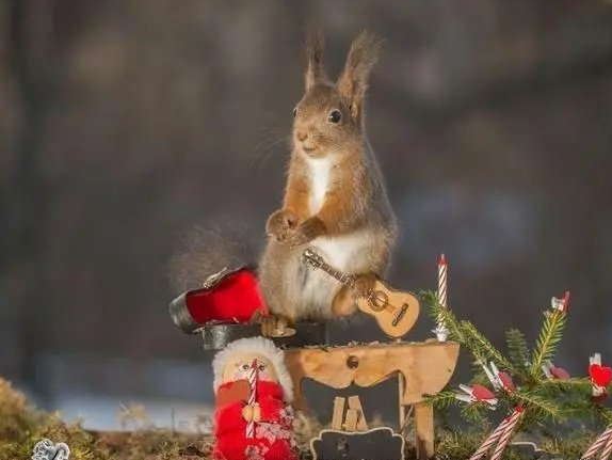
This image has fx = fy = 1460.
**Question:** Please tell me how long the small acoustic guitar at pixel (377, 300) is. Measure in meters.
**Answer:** ~0.097 m.

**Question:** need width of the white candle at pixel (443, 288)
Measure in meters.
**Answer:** ~0.006 m.

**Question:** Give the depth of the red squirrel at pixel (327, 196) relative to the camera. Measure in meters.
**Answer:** ~1.074 m.

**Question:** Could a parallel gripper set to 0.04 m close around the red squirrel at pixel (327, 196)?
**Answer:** No.

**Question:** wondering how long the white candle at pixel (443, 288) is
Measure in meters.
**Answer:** ~0.056 m.

